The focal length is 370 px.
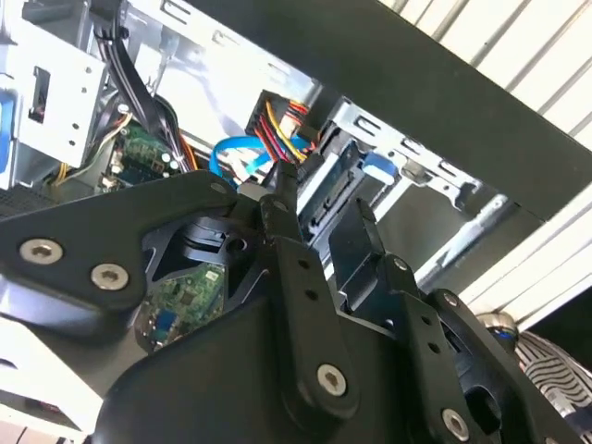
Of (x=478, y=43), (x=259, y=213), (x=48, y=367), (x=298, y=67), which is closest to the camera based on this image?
(x=48, y=367)

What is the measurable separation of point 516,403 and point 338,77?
0.407ft

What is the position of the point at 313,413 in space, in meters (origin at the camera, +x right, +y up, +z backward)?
(0.003, -0.032, -0.060)

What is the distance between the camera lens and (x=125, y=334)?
0.071 metres

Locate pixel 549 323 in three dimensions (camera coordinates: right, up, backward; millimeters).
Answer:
(374, -152, -531)

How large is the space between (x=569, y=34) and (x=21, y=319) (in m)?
0.387

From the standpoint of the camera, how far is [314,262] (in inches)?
3.81

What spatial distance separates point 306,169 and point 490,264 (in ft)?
0.369

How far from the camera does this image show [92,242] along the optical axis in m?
0.074

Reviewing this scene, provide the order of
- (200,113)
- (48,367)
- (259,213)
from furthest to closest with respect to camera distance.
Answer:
(200,113) → (259,213) → (48,367)

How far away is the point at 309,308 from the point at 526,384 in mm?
63

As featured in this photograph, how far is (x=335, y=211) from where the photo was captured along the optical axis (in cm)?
20.9

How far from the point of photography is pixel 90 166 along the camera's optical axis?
1.159 feet

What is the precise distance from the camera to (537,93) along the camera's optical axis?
1.031 feet

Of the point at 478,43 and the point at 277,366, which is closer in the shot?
the point at 277,366

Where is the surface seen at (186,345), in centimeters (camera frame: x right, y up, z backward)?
(-2.0, -2.3, -6.7)

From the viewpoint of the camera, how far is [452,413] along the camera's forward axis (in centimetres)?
7.1

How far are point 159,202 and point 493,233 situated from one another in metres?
0.165

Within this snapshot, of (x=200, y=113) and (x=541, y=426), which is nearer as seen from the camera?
(x=541, y=426)

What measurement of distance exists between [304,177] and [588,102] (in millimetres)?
281

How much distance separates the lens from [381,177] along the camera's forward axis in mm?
184

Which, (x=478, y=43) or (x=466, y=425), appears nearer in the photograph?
(x=466, y=425)

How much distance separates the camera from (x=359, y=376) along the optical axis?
78mm
